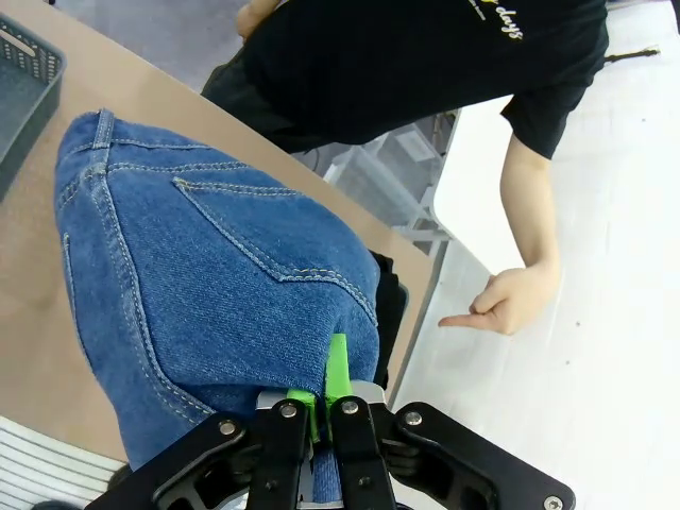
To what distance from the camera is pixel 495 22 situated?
404mm

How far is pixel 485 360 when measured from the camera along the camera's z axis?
1.743 meters

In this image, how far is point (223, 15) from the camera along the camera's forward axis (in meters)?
1.421

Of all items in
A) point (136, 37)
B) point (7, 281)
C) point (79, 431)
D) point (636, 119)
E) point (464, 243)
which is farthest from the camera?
point (636, 119)

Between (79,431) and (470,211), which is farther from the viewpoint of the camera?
(470,211)

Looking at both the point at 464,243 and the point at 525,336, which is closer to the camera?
the point at 464,243

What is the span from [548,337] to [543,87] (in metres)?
1.371

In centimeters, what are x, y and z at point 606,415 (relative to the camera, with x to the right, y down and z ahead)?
(104.6, 59.5, 118.1)

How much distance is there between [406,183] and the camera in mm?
2072

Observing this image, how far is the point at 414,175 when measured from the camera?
211.9 centimetres

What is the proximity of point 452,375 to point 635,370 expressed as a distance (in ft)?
3.006

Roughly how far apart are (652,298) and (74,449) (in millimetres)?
1936

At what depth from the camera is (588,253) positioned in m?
1.557

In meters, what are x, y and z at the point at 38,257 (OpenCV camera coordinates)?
(-0.426, -0.009, 0.430)

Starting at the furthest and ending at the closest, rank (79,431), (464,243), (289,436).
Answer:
(464,243)
(79,431)
(289,436)

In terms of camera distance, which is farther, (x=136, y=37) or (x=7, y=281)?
(x=136, y=37)

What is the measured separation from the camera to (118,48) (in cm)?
47.7

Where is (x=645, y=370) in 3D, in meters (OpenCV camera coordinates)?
(1.198, 0.415, 1.135)

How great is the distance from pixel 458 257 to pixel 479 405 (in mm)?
879

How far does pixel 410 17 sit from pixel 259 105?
37.5 cm

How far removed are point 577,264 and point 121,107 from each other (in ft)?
5.994

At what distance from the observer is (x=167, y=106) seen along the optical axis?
538mm

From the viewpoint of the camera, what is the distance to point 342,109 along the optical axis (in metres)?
0.646
